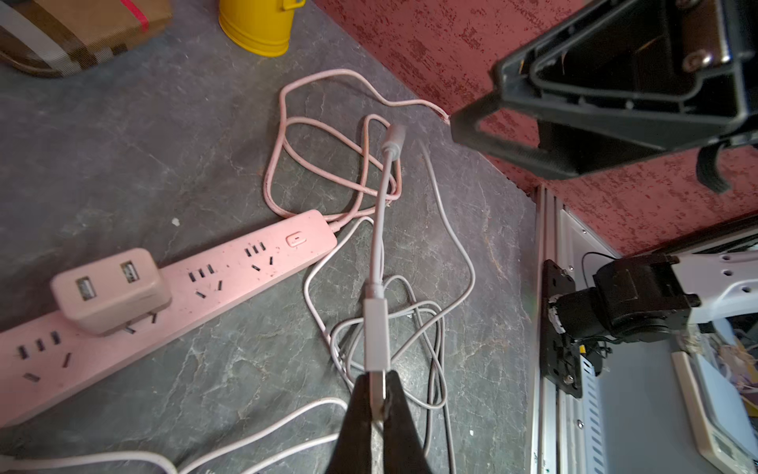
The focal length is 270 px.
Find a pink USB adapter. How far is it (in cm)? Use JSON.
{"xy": [111, 292], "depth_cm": 14.0}
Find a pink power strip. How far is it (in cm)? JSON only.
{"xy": [229, 266], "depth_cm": 21.3}
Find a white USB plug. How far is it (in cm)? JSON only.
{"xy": [376, 337], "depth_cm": 8.9}
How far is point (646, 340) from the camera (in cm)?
31.7
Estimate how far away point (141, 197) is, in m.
0.231
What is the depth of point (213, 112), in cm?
30.0
